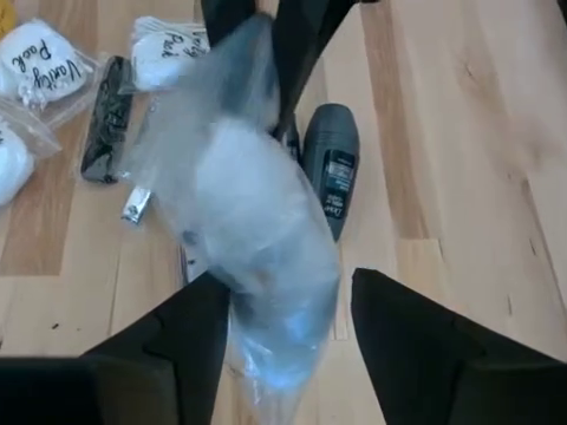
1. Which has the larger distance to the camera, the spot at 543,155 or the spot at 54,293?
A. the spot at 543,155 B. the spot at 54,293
A
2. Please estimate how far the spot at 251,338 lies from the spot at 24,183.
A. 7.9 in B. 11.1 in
B
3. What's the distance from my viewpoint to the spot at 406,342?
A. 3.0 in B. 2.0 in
A
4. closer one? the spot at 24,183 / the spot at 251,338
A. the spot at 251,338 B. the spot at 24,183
A
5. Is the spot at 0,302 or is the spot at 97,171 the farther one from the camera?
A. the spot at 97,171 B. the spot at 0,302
A
